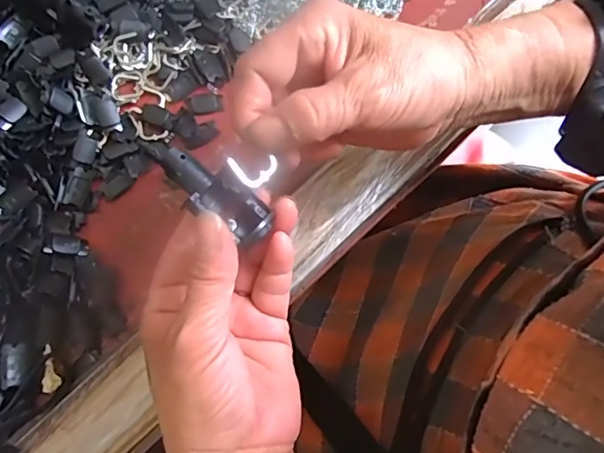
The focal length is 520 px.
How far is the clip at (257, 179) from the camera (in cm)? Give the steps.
Endpoints: (225, 164), (277, 163)
Actual span ≈ 2.1 cm
Apparent span = √((277 − 225)² + (164 − 163)²) = 52 px
Distance = focal length × actual span / apparent span = 520 × 2.1 / 52 = 21.0 cm
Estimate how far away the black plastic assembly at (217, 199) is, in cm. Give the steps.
Endpoints: (161, 166), (274, 166)
Actual span ≈ 4.8 cm
Apparent span = 274 − 161 = 113 px
Distance = focal length × actual span / apparent span = 520 × 4.8 / 113 = 22.1 cm
